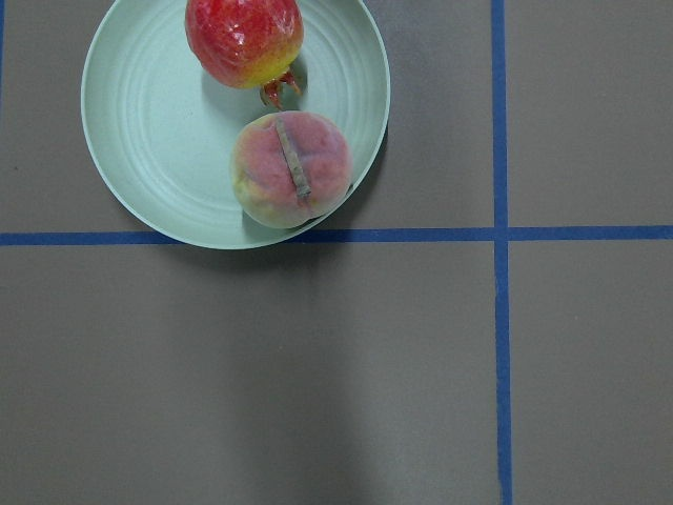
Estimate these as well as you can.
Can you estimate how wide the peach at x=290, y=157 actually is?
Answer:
approximately 8 cm
